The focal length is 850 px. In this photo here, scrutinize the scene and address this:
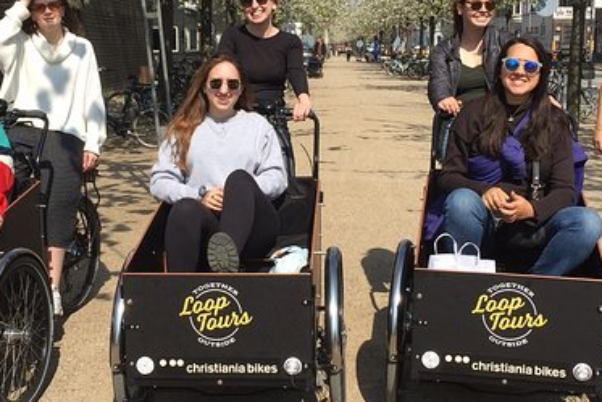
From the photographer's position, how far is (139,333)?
11.1 ft

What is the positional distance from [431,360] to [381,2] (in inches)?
2475

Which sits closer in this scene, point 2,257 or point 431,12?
point 2,257

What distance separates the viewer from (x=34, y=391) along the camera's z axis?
396 centimetres

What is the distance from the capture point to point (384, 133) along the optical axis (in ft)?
50.3

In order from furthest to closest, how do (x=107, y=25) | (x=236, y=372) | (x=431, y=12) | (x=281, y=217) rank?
(x=431, y=12)
(x=107, y=25)
(x=281, y=217)
(x=236, y=372)

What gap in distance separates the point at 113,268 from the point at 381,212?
2.91 meters

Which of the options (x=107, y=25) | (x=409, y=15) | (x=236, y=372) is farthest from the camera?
(x=409, y=15)

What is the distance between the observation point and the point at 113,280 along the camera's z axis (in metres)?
5.89

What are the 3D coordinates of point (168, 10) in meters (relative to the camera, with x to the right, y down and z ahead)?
(-2.80, -4.02, 17.82)

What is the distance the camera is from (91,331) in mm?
4887

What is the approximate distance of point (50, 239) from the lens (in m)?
4.81

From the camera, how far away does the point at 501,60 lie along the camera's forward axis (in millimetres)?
4154

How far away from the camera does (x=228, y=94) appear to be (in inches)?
162

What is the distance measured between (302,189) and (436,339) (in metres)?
1.41

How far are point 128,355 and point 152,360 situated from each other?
0.10 m

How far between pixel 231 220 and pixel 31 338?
1101 millimetres

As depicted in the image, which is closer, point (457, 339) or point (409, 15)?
point (457, 339)

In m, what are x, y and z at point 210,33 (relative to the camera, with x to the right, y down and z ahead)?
(-2.40, -4.45, 22.40)

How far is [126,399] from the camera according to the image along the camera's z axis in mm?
3525

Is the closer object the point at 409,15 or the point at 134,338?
the point at 134,338

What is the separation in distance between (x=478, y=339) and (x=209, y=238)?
1249 mm

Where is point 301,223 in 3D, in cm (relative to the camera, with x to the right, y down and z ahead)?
(0, 12, 458)
